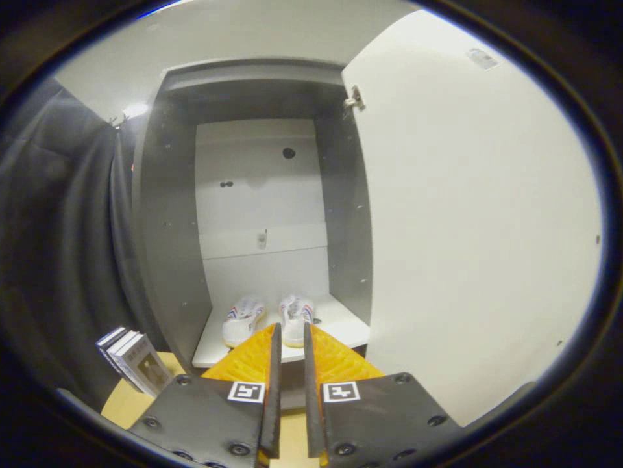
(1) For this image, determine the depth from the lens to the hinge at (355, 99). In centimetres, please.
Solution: 30
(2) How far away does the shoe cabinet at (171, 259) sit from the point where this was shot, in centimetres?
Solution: 29
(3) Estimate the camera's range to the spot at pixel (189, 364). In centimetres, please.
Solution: 24
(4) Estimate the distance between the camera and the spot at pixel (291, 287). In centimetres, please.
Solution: 59
